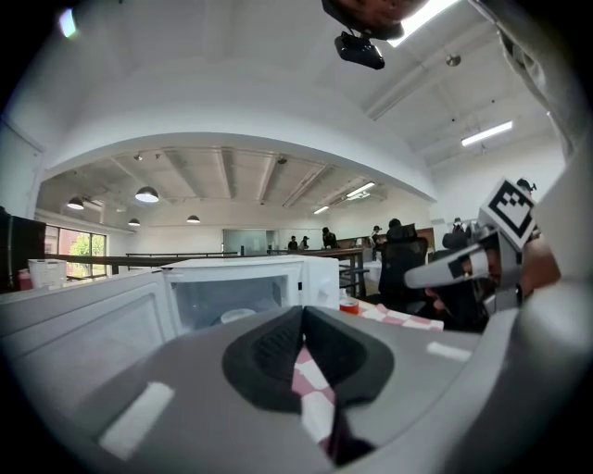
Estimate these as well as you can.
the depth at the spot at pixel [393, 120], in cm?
The camera is 226.1 cm from the spot at pixel [393, 120].
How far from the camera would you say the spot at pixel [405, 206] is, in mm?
I'd say 4487 mm.
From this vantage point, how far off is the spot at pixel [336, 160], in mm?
Close to 1814 mm.
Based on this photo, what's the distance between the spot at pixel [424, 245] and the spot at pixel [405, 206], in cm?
That's roughly 462.2 cm.
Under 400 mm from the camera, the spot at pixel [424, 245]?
no
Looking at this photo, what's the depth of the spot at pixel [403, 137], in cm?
About 266.4 cm from the camera.
